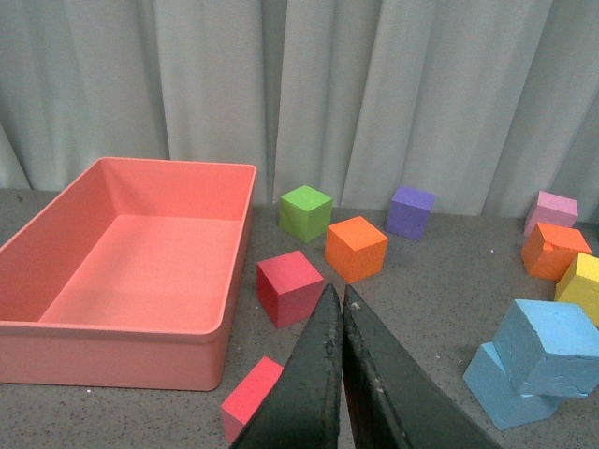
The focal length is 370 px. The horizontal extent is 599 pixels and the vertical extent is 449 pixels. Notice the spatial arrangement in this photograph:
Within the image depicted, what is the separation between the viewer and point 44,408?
0.351 meters

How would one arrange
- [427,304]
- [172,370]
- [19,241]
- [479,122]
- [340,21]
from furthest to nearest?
[479,122] > [340,21] > [427,304] > [19,241] > [172,370]

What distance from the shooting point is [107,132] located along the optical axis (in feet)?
2.008

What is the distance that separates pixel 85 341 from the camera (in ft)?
1.051

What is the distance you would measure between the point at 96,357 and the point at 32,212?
0.427 m

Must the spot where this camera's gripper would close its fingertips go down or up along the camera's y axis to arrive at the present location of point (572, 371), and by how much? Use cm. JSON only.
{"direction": "down", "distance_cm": 9.9}

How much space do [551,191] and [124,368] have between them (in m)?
0.735

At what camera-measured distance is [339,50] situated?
563 mm

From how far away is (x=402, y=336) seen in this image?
0.451m

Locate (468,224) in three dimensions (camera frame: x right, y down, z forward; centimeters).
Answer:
(30.7, -0.9, 67.4)

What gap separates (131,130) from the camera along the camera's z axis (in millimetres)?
624

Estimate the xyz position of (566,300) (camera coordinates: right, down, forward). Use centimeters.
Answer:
(35.7, 9.4, 49.3)

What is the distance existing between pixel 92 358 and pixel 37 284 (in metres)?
0.156

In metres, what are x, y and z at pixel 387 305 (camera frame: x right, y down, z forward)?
(0.118, 0.100, 0.493)

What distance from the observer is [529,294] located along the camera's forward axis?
0.530 meters

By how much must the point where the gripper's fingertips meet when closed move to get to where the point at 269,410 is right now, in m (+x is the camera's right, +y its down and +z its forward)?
(-0.015, 0.011, -0.042)

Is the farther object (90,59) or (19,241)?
(90,59)

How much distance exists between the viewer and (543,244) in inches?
21.18

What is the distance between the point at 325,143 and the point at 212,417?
45.3cm

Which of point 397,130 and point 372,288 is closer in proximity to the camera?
point 372,288

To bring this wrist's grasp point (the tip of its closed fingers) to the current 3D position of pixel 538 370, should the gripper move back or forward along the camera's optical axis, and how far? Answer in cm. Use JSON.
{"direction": "forward", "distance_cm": 20.6}

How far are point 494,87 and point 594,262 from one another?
28.6 centimetres

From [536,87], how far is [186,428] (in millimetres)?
678

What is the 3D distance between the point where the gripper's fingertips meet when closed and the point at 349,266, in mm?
412

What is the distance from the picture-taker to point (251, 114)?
23.72 inches

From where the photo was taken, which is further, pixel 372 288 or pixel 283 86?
pixel 283 86

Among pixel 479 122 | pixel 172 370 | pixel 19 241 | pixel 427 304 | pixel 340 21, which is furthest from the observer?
pixel 479 122
